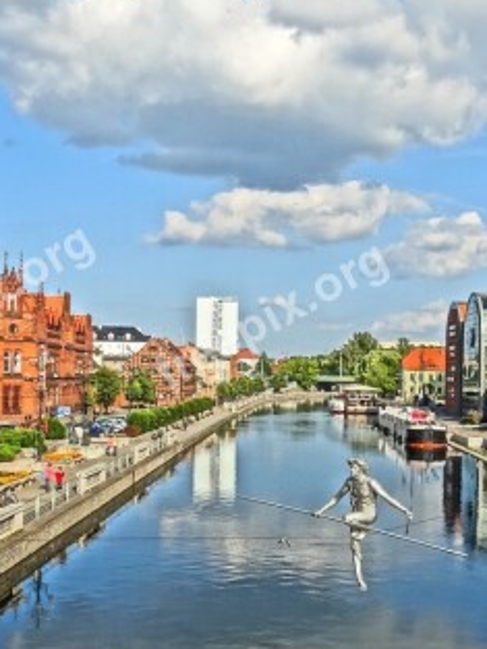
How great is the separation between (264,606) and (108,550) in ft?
42.4

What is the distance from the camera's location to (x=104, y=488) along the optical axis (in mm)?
56398

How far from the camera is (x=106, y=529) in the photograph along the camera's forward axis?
49.5 metres

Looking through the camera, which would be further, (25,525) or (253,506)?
(253,506)

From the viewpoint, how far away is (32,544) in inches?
1572

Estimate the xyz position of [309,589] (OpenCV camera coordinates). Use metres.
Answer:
(2.27, 9.12, 35.31)

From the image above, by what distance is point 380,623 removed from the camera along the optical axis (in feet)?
100

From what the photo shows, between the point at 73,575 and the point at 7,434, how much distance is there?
33.8 m

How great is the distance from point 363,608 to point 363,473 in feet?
46.3

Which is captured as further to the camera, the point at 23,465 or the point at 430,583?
the point at 23,465

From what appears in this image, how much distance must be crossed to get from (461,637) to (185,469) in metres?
50.8

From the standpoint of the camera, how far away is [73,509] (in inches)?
1869

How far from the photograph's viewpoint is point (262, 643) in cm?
2818

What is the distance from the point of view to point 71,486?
176 feet

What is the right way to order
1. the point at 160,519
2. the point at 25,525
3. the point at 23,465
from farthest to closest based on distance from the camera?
the point at 23,465 → the point at 160,519 → the point at 25,525

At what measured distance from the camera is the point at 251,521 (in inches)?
2030

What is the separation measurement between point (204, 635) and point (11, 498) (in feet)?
68.0

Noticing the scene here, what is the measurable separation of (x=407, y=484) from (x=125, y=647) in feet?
143

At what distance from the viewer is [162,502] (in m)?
59.4

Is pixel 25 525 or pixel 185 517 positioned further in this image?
pixel 185 517

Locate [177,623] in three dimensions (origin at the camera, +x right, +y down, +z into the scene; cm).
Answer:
(-197, 889, 3085)

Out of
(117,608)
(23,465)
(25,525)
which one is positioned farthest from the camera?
(23,465)

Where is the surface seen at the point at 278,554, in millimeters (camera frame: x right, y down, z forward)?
(1431, 9405, 42139)
